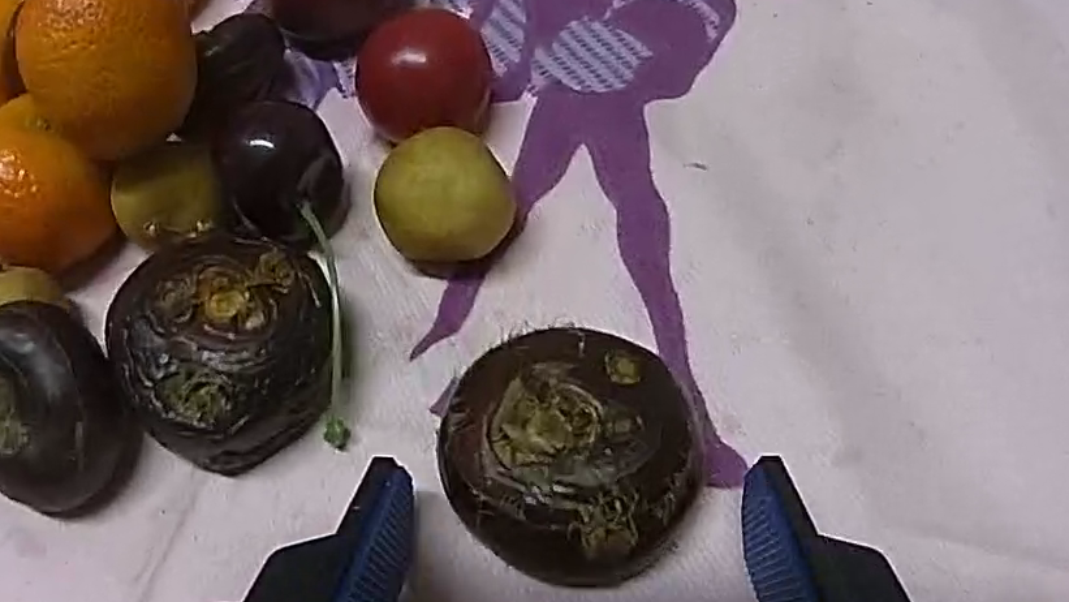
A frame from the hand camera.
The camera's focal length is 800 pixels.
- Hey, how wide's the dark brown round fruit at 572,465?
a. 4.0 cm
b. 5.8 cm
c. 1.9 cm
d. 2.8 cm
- a
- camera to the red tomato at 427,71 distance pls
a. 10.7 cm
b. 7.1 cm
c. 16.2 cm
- c
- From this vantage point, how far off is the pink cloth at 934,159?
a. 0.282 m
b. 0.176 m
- b
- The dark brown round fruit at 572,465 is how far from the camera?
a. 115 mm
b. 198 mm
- a
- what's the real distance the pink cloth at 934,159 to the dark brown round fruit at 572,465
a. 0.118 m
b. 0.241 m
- a
